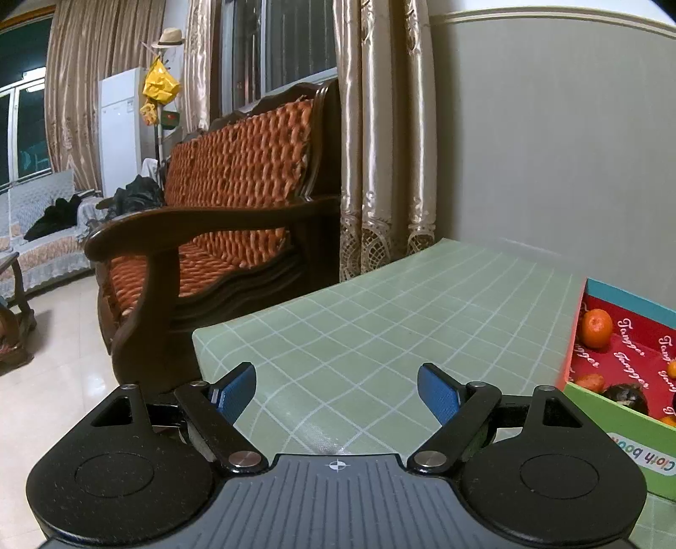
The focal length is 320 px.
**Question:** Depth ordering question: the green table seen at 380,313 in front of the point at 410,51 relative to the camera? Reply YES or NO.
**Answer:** YES

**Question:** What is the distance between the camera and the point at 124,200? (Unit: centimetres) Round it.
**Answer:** Somewhere near 154 centimetres.

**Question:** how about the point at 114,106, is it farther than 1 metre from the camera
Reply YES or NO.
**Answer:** YES

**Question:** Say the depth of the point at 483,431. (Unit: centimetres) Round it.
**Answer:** About 8 centimetres.

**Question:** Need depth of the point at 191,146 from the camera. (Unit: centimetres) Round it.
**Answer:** Roughly 146 centimetres.

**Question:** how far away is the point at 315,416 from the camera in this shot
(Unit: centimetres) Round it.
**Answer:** I'd say 21 centimetres.

